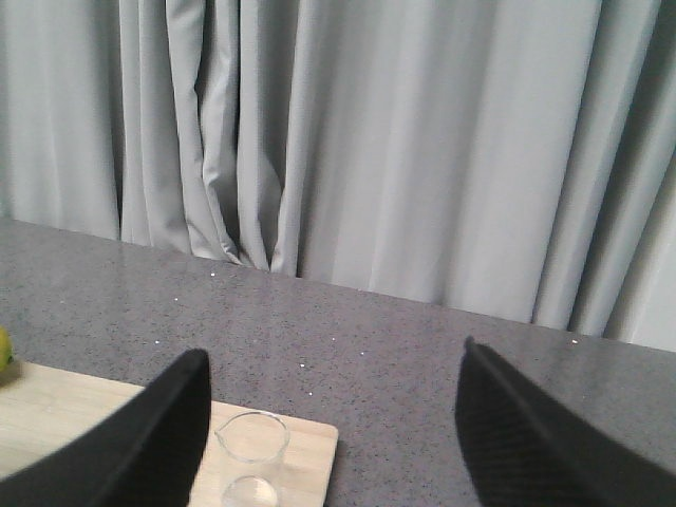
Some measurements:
Question for the scene: gripper goes 72 cm ahead in its facing direction — is the lemon still beyond it? Write 1 for yes and 0 for no.

0

Looking at this frame, should the TCP go left to align with the lemon? Write 1 for yes and 0 for no.

1

Gripper-to-wooden cutting board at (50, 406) alignment offset, please. Answer in cm.

24.3 cm to the left; 21.3 cm down

Along the approach direction, how far must the gripper still advance to reach the wooden cutting board? Answer in cm.

26.9 cm

